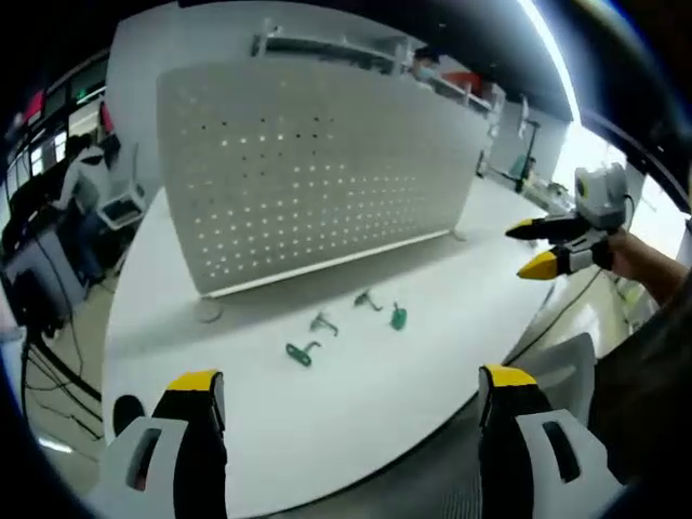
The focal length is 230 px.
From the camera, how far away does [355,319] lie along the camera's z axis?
1.223 ft

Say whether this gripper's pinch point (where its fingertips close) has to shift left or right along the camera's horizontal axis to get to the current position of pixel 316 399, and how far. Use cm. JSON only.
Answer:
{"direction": "left", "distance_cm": 4.0}

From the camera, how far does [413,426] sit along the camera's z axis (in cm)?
23.7

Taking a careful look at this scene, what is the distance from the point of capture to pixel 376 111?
1.026 ft

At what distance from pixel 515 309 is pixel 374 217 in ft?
1.29

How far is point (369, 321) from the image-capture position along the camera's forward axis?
0.37 meters

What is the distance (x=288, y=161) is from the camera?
29.8 centimetres

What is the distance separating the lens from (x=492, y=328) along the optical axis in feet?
1.26

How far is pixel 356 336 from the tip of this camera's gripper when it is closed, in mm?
231

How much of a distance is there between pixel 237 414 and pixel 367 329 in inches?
9.34

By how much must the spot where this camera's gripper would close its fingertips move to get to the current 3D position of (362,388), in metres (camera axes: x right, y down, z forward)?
(0.021, 0.117, 0.155)

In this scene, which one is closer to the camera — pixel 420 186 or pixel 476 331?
pixel 476 331

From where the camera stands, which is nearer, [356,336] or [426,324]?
[356,336]

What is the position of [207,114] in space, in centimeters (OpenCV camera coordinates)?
(-17.3, -18.3, 19.4)

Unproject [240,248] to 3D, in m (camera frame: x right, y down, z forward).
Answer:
(-0.175, -0.026, 0.340)

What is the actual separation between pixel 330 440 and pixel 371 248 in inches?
15.55

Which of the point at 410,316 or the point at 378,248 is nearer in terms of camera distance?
the point at 410,316

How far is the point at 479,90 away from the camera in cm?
287.4

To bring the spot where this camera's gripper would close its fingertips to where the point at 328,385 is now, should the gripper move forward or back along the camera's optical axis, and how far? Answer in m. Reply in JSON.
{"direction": "forward", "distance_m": 0.153}

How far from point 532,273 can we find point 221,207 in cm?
40.6

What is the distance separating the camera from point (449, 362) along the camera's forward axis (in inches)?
12.60

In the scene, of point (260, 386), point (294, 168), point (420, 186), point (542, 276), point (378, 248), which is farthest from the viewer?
point (378, 248)

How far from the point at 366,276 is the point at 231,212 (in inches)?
11.07

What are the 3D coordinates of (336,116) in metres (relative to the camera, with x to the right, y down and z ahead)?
(-0.018, -0.219, 0.288)

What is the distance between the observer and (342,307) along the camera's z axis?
0.39 meters

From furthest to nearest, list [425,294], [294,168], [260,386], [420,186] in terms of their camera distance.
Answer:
[420,186] > [425,294] > [294,168] > [260,386]

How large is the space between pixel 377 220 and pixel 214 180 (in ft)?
1.06
